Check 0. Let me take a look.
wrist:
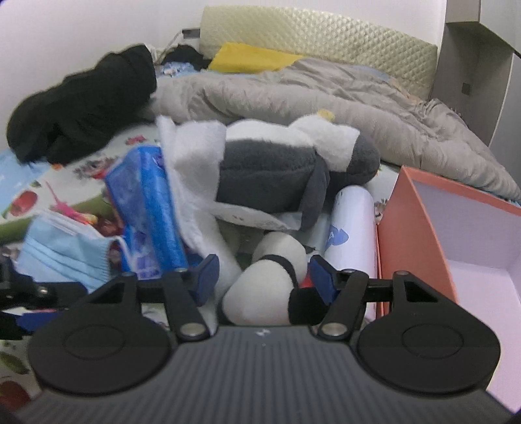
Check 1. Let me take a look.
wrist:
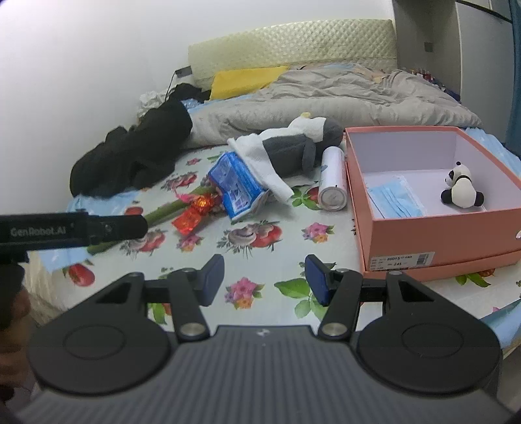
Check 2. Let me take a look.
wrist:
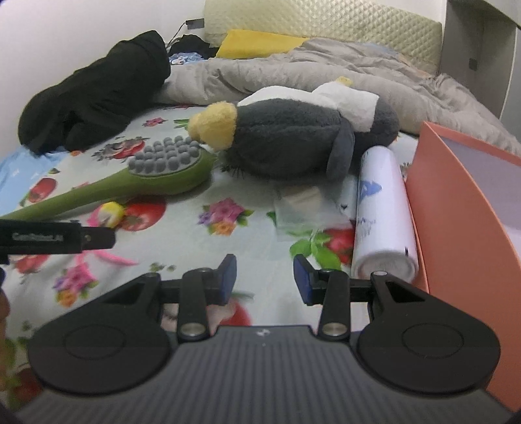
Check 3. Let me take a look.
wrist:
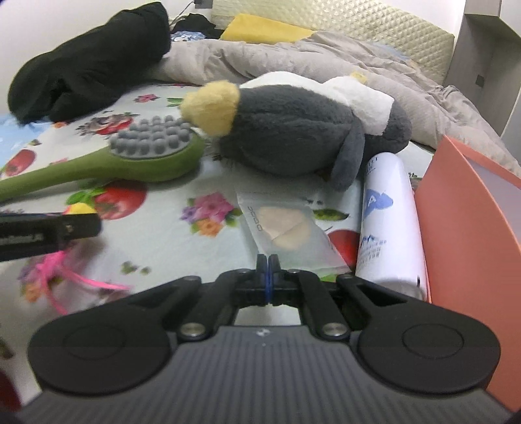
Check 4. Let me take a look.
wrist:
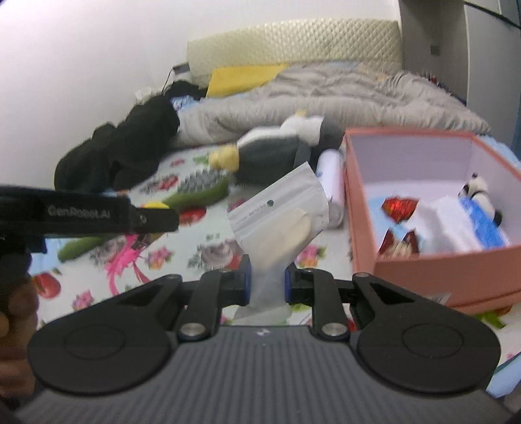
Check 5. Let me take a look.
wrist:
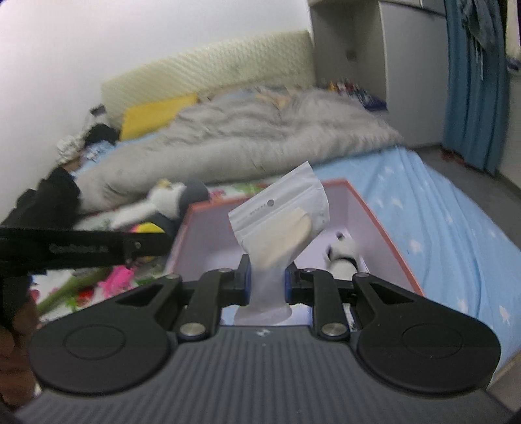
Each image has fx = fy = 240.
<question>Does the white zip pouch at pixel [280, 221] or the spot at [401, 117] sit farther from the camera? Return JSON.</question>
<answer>{"estimate": "spot at [401, 117]"}</answer>
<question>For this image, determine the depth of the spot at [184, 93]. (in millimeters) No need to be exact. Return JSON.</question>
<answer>{"estimate_mm": 1780}</answer>
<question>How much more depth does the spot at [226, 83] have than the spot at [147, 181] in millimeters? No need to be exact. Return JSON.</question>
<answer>{"estimate_mm": 1049}</answer>
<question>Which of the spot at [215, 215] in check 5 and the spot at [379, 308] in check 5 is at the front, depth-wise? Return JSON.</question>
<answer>{"estimate": "spot at [379, 308] in check 5"}</answer>
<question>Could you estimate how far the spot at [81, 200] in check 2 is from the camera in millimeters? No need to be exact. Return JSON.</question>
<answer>{"estimate_mm": 267}</answer>
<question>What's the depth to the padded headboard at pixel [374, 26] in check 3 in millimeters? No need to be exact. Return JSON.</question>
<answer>{"estimate_mm": 1235}</answer>
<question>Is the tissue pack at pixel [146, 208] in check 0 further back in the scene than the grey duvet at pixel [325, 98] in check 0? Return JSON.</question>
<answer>{"estimate": false}</answer>
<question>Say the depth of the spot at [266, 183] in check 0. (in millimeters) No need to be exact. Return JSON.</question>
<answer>{"estimate_mm": 254}</answer>
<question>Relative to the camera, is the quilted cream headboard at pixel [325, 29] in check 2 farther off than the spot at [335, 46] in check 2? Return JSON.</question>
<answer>{"estimate": true}</answer>
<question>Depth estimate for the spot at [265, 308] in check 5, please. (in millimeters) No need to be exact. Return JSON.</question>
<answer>{"estimate_mm": 145}</answer>
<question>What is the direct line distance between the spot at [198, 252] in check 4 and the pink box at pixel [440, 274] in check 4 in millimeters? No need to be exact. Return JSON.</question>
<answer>{"estimate_mm": 356}</answer>
